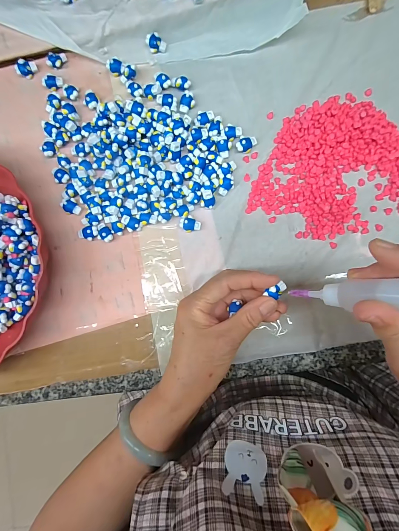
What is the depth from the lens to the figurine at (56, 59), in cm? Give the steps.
Edge pixels: (45, 60), (67, 61)
Actual size parallel to the image plane ≈ 2.4 cm
Size in the image = √((67 - 45)² + (61 - 60)²) = 22 px
Focal length ≈ 270 px
Depth = focal length · actual size / size in the image = 270 · 2.4 / 22 = 29.5 cm
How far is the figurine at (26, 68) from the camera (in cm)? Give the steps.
Edge pixels: (14, 69), (38, 69)
Actual size parallel to the image plane ≈ 2.6 cm
Size in the image = 38 - 14 = 24 px
Depth = focal length · actual size / size in the image = 270 · 2.6 / 24 = 29.2 cm
